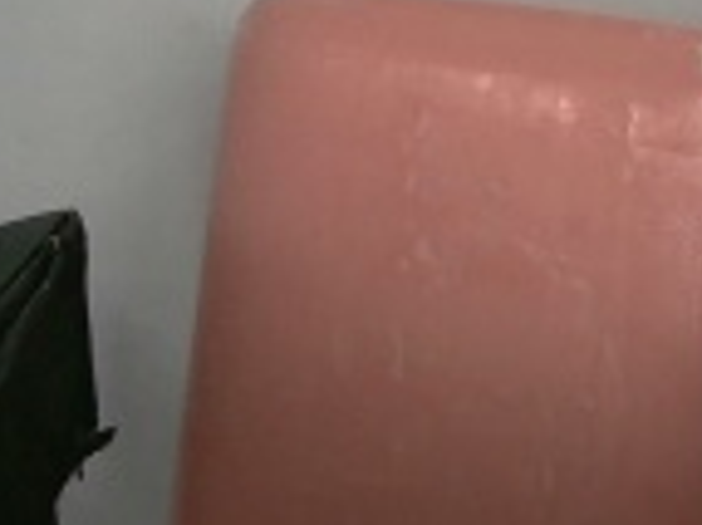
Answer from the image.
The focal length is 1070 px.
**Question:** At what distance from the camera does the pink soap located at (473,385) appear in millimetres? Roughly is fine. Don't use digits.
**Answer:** ninety-two millimetres

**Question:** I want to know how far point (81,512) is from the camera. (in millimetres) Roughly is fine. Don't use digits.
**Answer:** one hundred twenty-five millimetres

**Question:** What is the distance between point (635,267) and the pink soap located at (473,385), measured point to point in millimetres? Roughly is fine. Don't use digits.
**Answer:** eighteen millimetres

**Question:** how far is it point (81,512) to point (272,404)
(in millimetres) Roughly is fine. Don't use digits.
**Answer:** forty-four millimetres

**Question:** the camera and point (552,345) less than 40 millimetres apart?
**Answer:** no

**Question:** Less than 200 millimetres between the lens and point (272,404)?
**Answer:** yes

